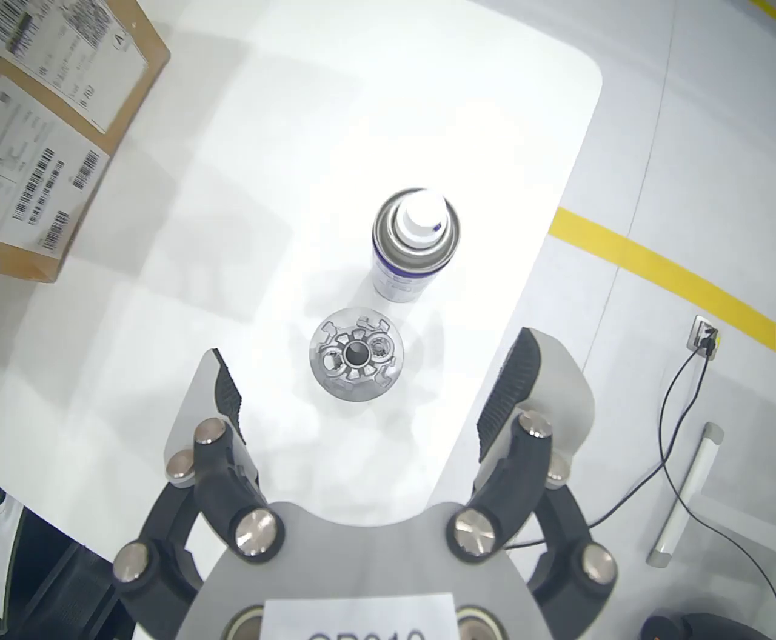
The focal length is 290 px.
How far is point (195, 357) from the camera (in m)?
0.24
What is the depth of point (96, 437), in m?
0.23
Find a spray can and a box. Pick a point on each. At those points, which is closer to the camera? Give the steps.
Spray can: pixel (416, 230), depth ≈ 12.9 cm
Box: pixel (79, 65), depth ≈ 18.4 cm
Depths: 12.9 < 18.4
Closer: spray can
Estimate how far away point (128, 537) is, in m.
0.23
